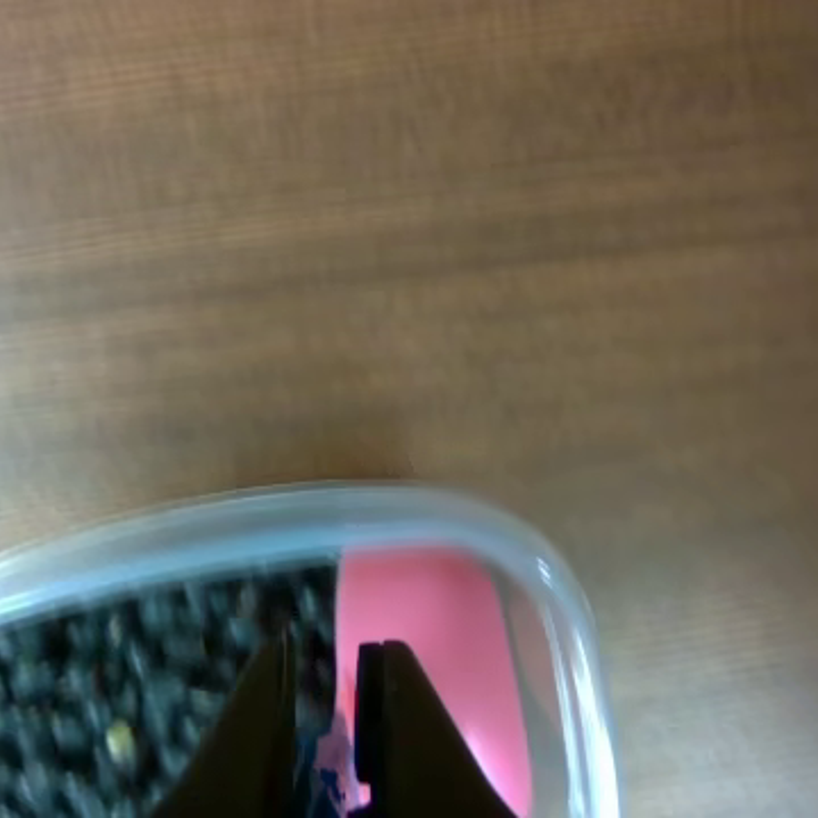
forward TCP travel left to the pink scoop: 6.1cm
L/R of the pink scoop w.r.t. gripper: Right
